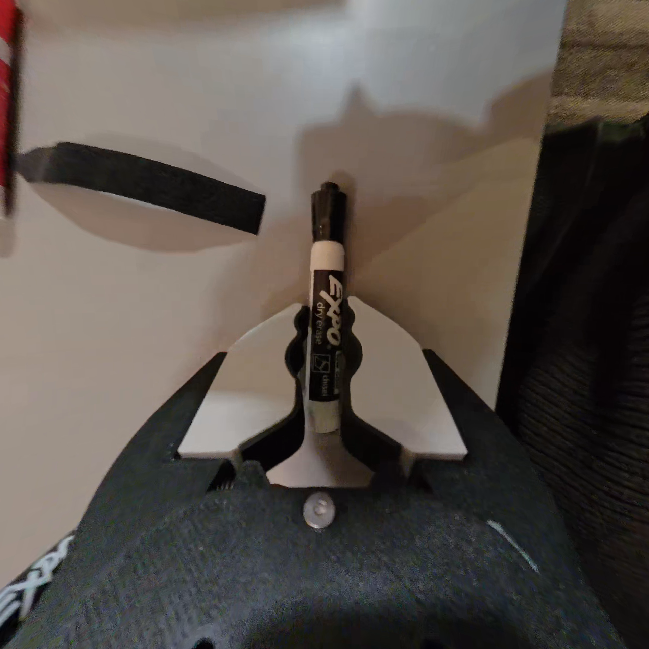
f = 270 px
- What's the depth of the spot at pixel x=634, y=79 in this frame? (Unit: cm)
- 73.2 centimetres
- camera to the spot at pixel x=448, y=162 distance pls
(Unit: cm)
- 13.7 centimetres
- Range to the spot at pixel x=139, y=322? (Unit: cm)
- 15.7 centimetres
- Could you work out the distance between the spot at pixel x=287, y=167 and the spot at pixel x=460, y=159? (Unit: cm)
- 8.8 centimetres
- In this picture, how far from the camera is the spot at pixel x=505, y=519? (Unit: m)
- 0.052 metres
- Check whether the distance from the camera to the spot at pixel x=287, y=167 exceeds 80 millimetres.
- yes
